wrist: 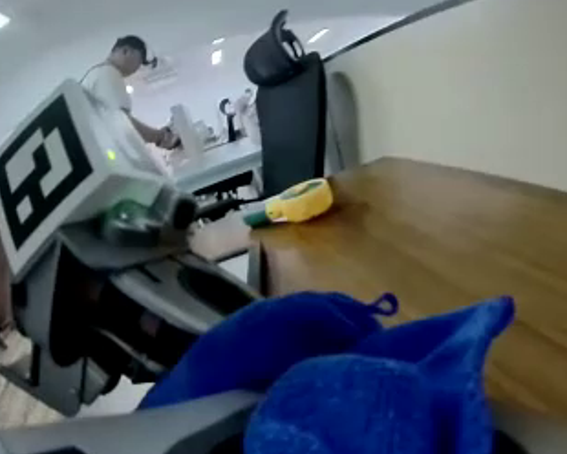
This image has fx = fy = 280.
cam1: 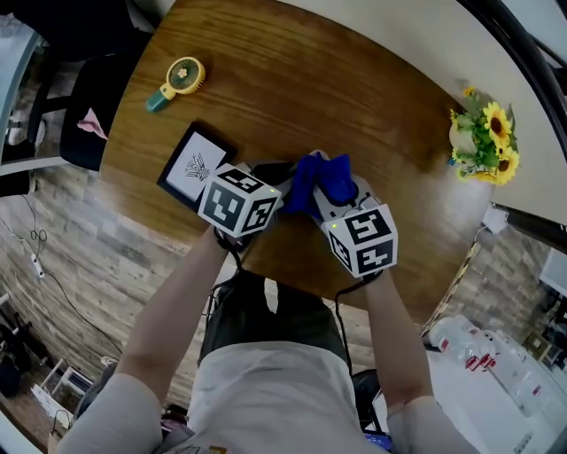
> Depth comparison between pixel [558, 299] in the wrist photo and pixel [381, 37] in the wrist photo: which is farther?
pixel [381, 37] in the wrist photo
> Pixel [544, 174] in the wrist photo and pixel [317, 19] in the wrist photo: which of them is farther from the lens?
pixel [317, 19] in the wrist photo
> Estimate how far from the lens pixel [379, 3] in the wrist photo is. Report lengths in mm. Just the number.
3229
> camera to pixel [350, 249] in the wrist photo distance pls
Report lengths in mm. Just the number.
290
